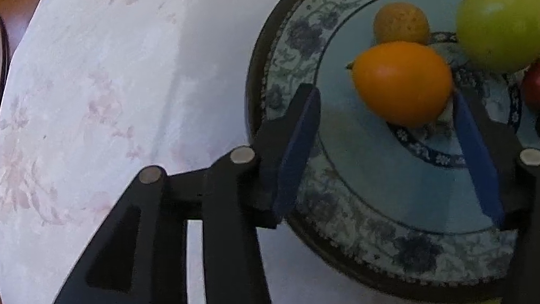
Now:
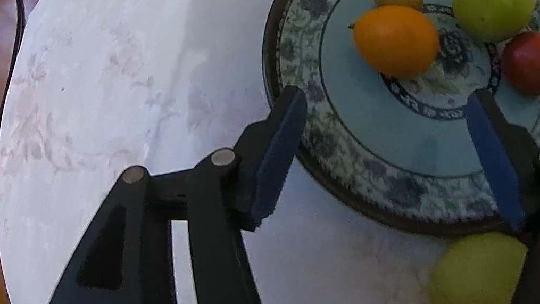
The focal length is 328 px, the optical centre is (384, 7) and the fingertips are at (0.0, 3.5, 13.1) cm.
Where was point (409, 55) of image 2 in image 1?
[416, 96]
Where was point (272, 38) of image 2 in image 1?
[256, 84]
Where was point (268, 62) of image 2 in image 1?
[252, 114]
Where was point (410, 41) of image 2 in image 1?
[416, 79]
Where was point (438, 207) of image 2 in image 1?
[456, 269]
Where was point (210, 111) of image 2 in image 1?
[194, 163]
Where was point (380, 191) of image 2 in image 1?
[389, 257]
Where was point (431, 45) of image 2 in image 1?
[441, 81]
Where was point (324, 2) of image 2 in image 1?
[316, 38]
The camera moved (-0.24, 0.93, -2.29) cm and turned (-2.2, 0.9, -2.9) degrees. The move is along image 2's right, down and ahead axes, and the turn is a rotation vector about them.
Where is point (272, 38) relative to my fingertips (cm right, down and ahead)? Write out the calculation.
In image 1: (256, 84)
Lens distortion: too large to triangulate
Depth ≈ 13.9 cm
Right of the camera ≈ -5.0 cm
Down from the camera ≈ 1.3 cm
From the fingertips = (right, down, depth) − fingertips = (-5.0, 1.3, 13.9) − (0.0, 3.5, 13.1) = (-5.0, -2.2, 0.8) cm
Would the fingertips close on that exact spot? maybe
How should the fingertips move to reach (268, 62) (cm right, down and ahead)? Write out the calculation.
In image 1: (252, 114)
Lens distortion: too large to triangulate
Depth ≈ 13.1 cm
Right of the camera ≈ -4.9 cm
Down from the camera ≈ 2.3 cm
From the fingertips = (right, down, depth) − fingertips = (-4.9, 2.3, 13.1) − (0.0, 3.5, 13.1) = (-4.9, -1.2, 0.0) cm
Would the fingertips close on that exact spot? maybe
